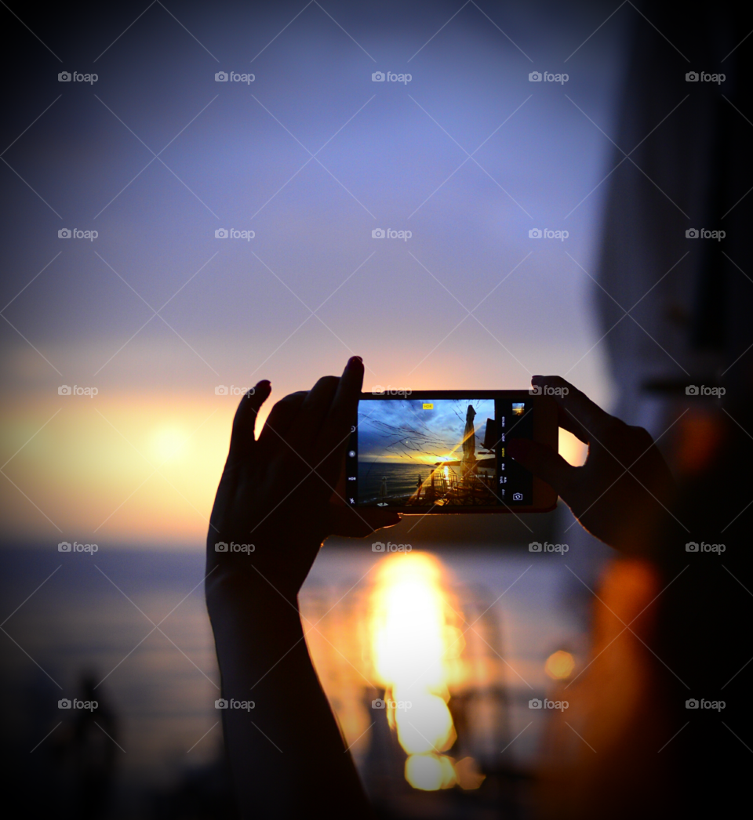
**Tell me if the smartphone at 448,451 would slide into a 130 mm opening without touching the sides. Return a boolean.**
true

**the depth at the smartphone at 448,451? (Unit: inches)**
16.4 in or so.

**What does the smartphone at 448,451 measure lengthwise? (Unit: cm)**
That's around 14.3 cm.

